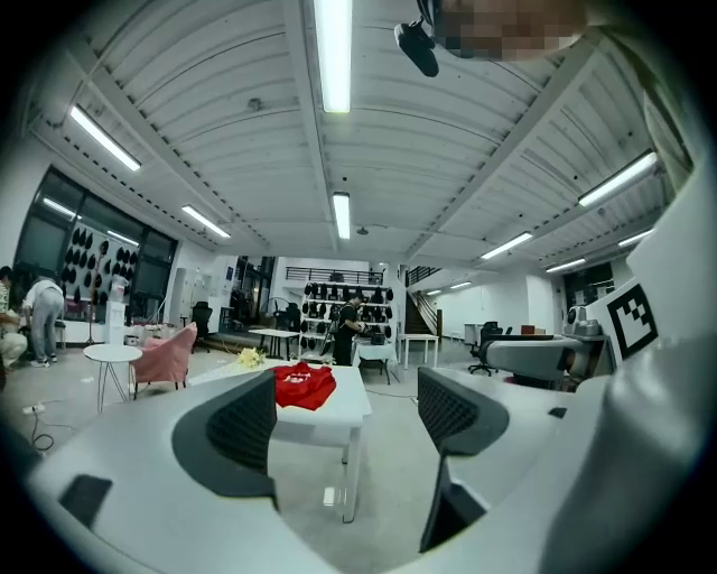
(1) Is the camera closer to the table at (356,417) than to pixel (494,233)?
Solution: Yes.
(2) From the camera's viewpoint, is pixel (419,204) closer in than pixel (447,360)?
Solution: Yes.
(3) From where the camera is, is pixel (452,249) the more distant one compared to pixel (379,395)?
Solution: Yes.
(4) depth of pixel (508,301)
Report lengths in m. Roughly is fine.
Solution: About 4.1 metres.
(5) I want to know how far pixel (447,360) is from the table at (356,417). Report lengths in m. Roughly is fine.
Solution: About 4.5 metres.
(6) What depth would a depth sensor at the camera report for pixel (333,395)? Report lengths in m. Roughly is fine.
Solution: About 0.7 metres.
